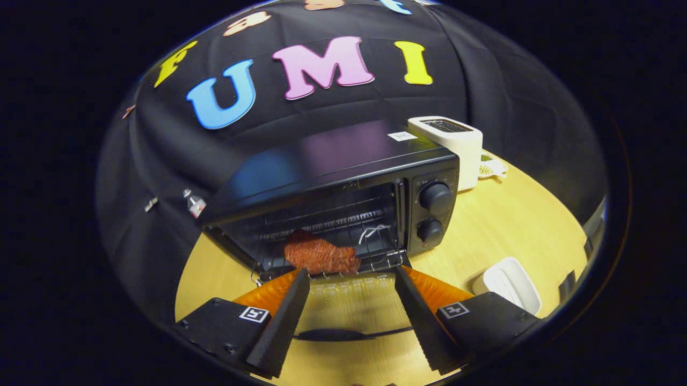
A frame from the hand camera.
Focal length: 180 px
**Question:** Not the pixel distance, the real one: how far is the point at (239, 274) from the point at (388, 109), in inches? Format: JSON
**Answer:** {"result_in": 32.2}

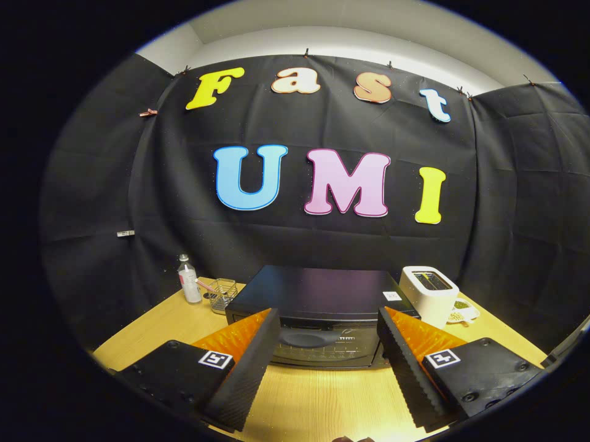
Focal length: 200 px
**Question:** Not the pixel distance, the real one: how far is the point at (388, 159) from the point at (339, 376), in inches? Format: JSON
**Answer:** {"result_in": 35.6}

